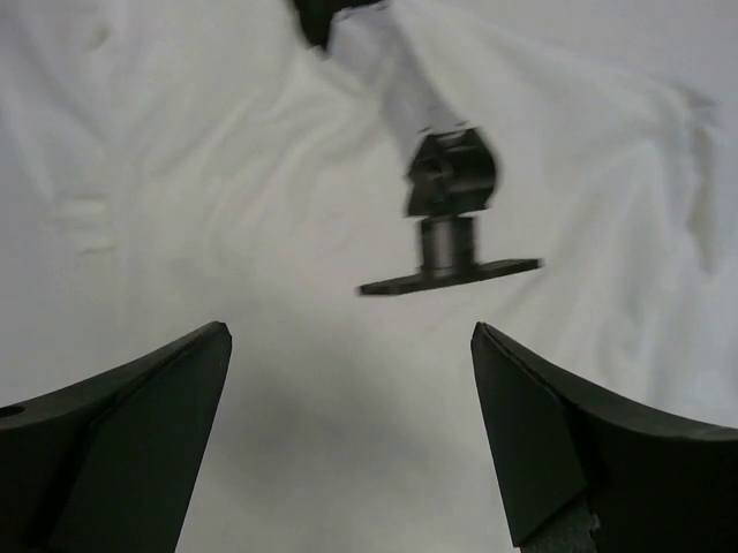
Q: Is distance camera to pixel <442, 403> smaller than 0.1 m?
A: no
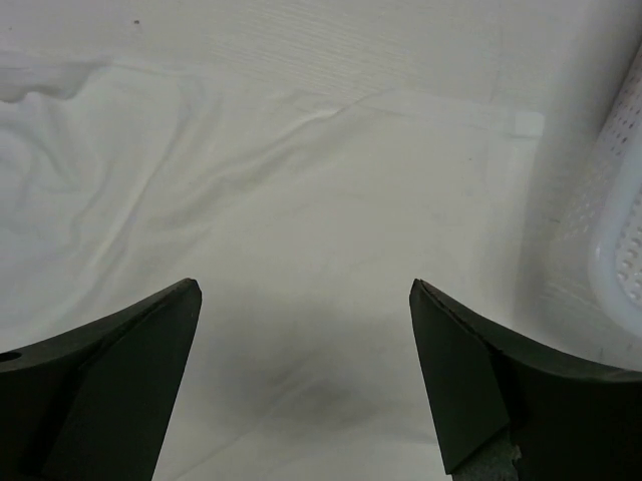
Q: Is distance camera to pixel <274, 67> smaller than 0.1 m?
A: no
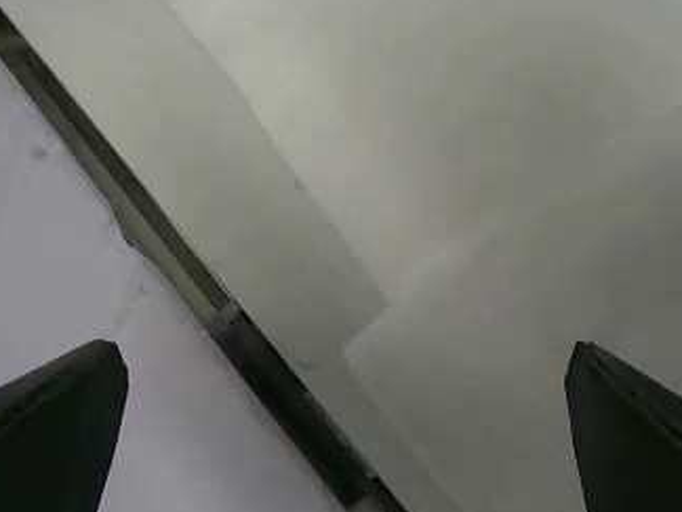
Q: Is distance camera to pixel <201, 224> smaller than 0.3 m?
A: yes
